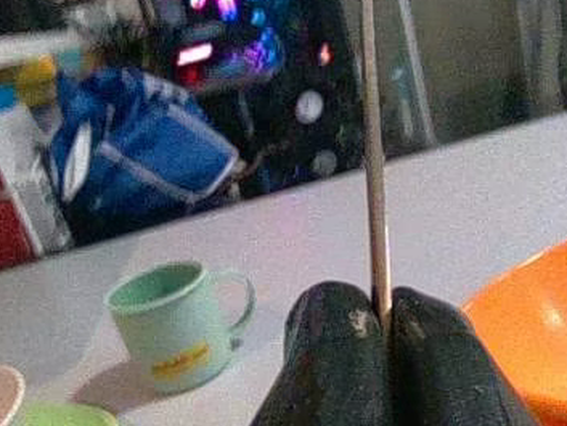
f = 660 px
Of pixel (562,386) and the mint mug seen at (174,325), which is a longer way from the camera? mint mug seen at (174,325)
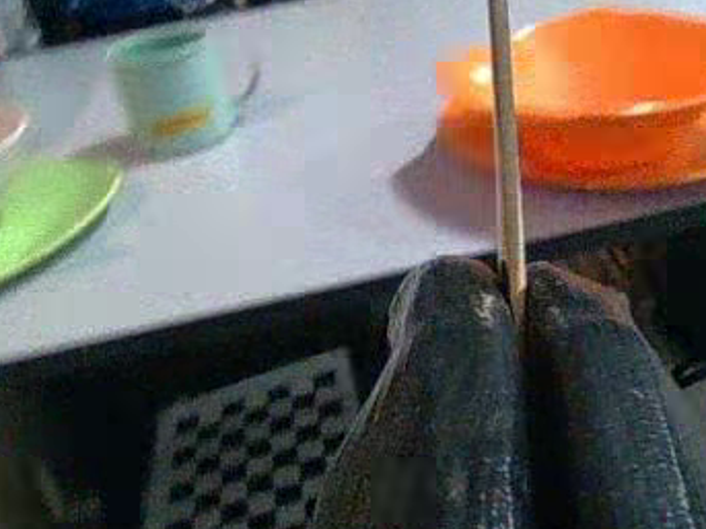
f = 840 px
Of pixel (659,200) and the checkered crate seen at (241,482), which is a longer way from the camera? checkered crate seen at (241,482)
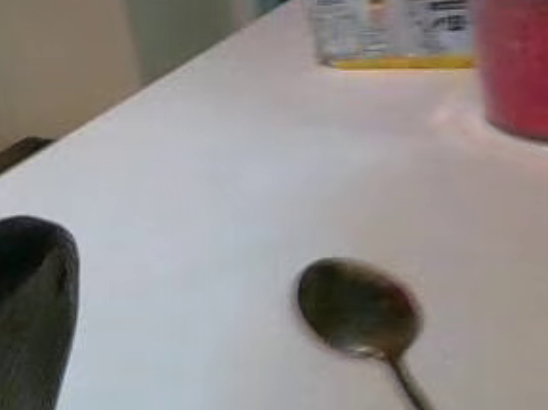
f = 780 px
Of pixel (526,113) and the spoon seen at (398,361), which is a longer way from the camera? pixel (526,113)
